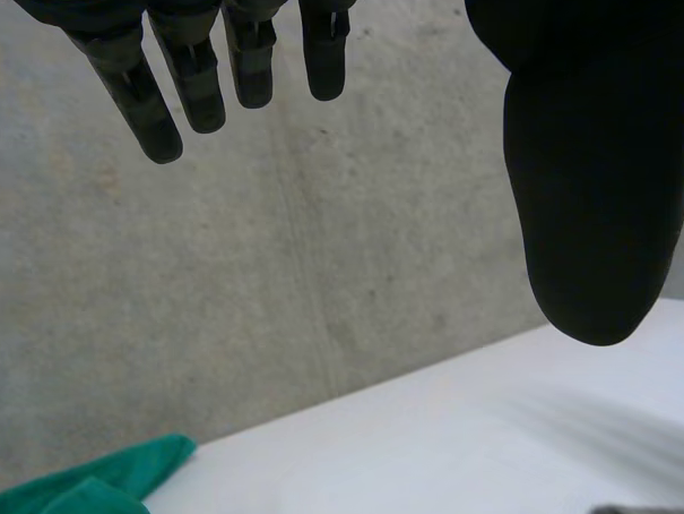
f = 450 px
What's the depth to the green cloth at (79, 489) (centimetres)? 49.2 centimetres
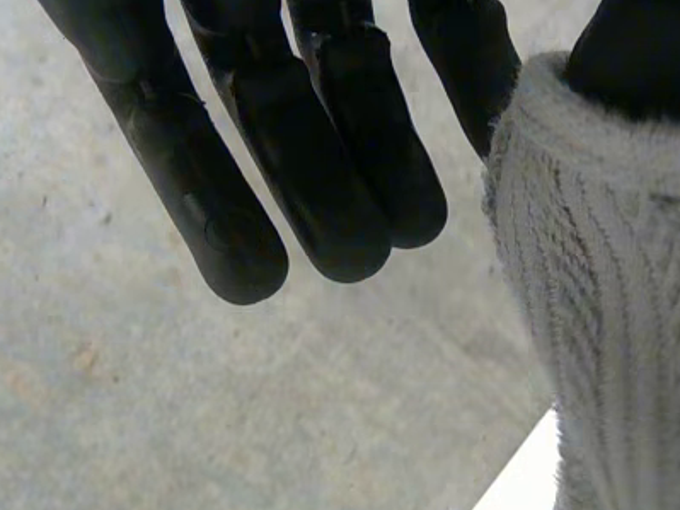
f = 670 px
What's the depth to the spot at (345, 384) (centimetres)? 71.2 centimetres
